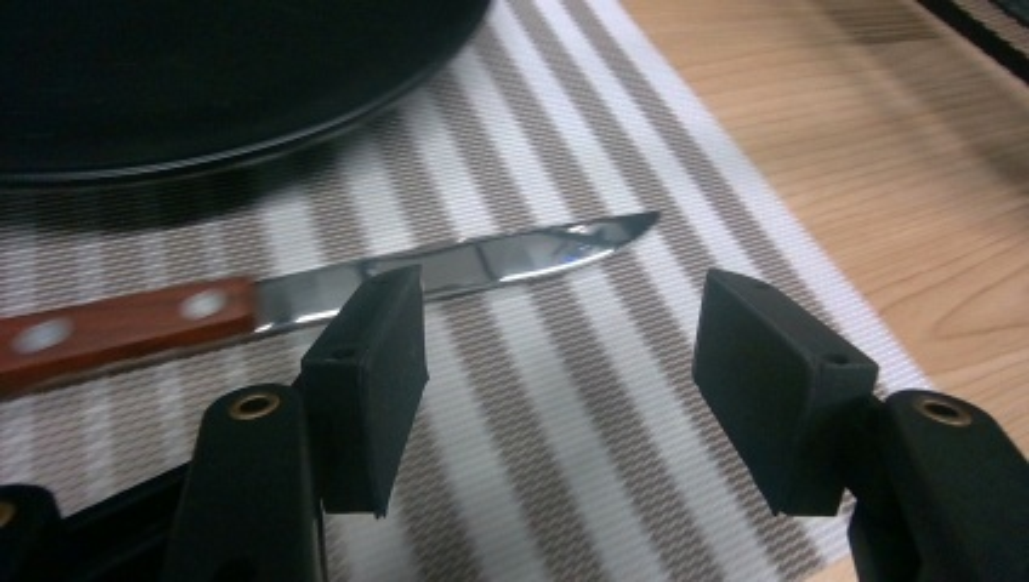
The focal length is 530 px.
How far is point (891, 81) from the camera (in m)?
0.221
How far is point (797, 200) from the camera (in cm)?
17.1
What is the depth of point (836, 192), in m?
0.176
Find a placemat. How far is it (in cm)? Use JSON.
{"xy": [573, 481], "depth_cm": 11.2}
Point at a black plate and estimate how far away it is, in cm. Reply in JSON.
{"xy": [156, 88], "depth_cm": 13.8}
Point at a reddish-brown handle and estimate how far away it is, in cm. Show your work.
Pixel: (69, 340)
Edges: (116, 300), (131, 358)
Apparent size = √((131 − 116)² + (358 − 300)²) = 60 px
True size ≈ 1.2 cm
Distance = focal length × true size ÷ apparent size = 530 × 1.2 ÷ 60 = 10.6 cm
